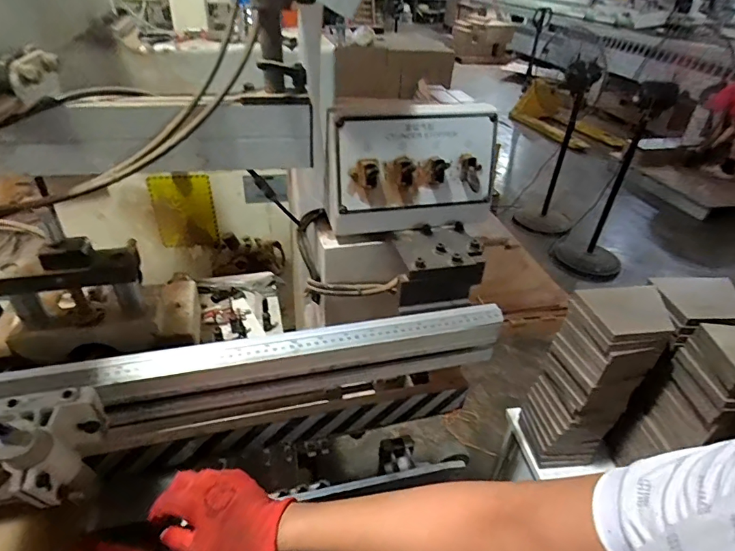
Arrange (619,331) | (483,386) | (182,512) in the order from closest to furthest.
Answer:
1. (182,512)
2. (619,331)
3. (483,386)

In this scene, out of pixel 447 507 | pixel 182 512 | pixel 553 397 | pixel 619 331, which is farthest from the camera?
pixel 553 397

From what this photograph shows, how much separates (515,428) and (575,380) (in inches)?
7.67

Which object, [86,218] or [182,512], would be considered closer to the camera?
[182,512]

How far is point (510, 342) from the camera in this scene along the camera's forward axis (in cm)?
210.4

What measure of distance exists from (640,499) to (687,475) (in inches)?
1.34

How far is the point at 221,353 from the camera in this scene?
0.52m

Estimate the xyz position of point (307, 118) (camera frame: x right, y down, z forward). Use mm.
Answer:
(-72, -190, 542)

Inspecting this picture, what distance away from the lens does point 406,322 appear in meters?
0.57

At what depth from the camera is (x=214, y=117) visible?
0.53 meters

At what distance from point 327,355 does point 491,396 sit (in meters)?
1.54

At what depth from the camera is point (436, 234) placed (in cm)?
62.7

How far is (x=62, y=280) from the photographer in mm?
679

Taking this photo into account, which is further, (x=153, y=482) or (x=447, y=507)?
(x=153, y=482)

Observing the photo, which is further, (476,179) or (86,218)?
(86,218)

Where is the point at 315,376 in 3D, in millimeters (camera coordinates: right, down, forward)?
(-66, 128, 567)

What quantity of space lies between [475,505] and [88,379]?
0.41 m

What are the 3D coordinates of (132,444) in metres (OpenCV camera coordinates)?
(-0.290, 0.209, 0.553)

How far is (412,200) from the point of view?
609 millimetres

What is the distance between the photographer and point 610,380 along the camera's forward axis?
0.61 m

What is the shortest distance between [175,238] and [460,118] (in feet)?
4.55

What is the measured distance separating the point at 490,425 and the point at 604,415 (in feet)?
4.03

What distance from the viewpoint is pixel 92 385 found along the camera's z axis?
0.48 meters
